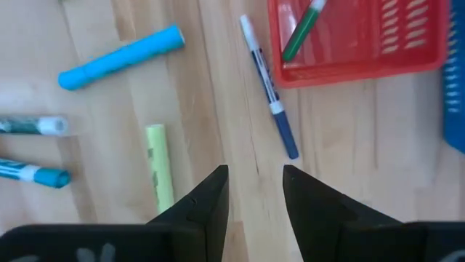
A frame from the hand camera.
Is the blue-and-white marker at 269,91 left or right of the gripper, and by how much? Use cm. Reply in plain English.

The lateral offset of the blue-and-white marker at 269,91 from the gripper fingertips is 2.2 cm right.

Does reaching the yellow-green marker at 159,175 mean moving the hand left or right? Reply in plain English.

To line up with the yellow-green marker at 159,175, the gripper must shift left.

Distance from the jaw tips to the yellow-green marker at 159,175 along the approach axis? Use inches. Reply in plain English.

For the fingertips to be even with the yellow-green marker at 159,175, the arm must advance 3.9 in.

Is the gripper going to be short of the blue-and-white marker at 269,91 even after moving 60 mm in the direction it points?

Yes

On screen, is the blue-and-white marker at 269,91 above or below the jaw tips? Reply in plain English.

The blue-and-white marker at 269,91 appears above the jaw tips in the frame.

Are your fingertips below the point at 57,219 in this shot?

No.

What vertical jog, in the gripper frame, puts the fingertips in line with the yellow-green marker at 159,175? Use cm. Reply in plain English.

The TCP, moving up or down in gripper coordinates to center on the yellow-green marker at 159,175, needs to go 6.2 cm down.

